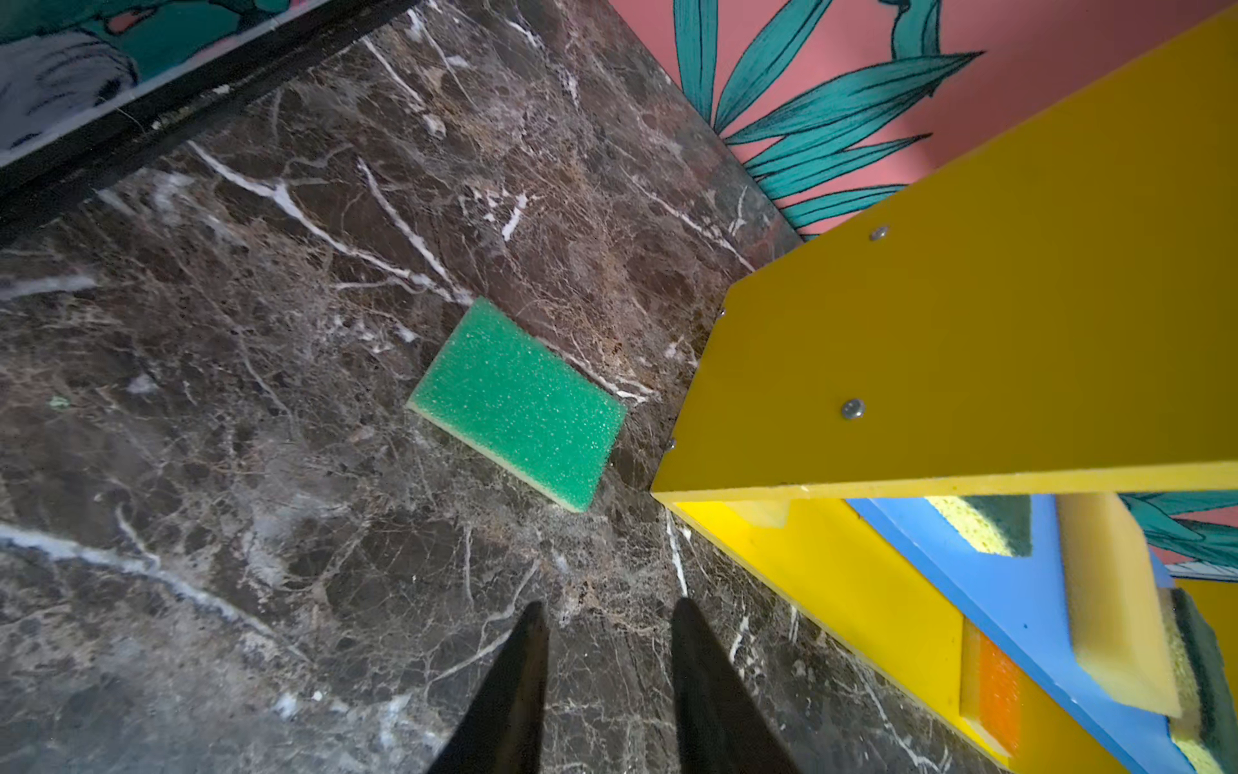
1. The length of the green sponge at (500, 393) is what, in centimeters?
That's around 11.3 centimeters.
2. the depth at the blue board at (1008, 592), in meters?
0.236 meters.
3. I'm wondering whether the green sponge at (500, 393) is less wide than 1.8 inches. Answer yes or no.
No
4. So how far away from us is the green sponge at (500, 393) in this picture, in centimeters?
24.2 centimeters from the camera.
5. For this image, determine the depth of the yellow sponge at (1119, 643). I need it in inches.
I'd estimate 9.8 inches.
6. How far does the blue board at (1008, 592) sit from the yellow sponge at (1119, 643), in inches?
Looks like 3.2 inches.
